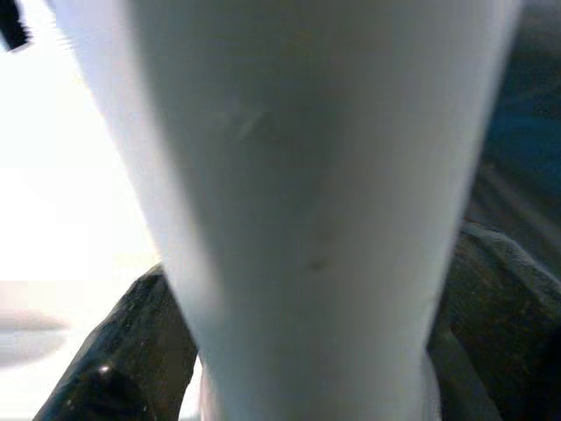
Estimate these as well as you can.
| depth at the surface at (x=499, y=307) | 6.4 centimeters. |
| the surface at (x=521, y=360) distance to camera | 6.1 centimeters. |
| estimated depth of the surface at (x=150, y=293) | 6.3 centimeters. |
| the surface at (x=500, y=409) depth (from camera) | 6.3 centimeters. |
| the surface at (x=161, y=281) camera range | 6.4 centimeters. |
